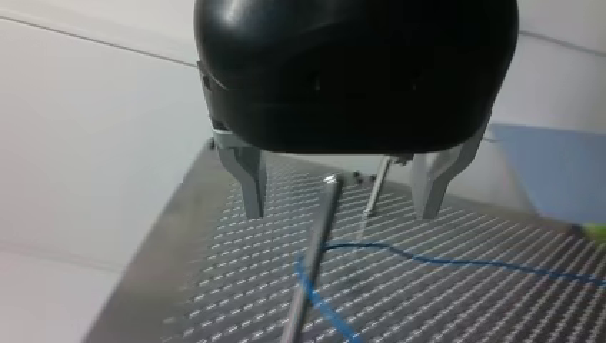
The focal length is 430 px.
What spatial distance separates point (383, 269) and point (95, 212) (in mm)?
1041

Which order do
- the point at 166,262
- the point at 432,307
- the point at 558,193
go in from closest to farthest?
the point at 166,262, the point at 432,307, the point at 558,193

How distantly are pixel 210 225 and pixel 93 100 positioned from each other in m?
0.823

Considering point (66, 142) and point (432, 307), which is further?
point (66, 142)

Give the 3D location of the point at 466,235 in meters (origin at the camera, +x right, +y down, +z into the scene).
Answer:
(0.225, 0.071, 0.616)

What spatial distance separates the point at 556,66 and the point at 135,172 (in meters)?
1.237

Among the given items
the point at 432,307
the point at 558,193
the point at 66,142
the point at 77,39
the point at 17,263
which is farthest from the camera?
the point at 17,263

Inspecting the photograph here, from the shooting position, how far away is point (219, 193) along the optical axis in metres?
0.533

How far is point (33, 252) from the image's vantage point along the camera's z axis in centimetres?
128.6

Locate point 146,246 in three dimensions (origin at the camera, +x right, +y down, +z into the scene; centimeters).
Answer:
(-14.7, 5.6, 39.6)

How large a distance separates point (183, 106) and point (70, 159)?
0.352m

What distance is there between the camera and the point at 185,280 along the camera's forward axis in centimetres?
36.6

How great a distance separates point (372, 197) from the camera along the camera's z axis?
0.597 meters

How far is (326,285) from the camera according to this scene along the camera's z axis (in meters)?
0.414

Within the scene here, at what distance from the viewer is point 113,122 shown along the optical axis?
44.48 inches

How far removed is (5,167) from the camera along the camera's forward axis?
46.68 inches

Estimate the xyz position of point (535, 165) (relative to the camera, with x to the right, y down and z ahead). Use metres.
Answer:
(0.568, -0.050, 1.089)

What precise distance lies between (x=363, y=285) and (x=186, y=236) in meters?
0.182

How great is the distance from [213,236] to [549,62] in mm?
1210

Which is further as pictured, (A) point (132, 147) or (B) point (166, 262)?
(A) point (132, 147)

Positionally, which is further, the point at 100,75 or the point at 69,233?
the point at 69,233

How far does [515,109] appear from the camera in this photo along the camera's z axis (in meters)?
1.306

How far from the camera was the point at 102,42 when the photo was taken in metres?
1.057
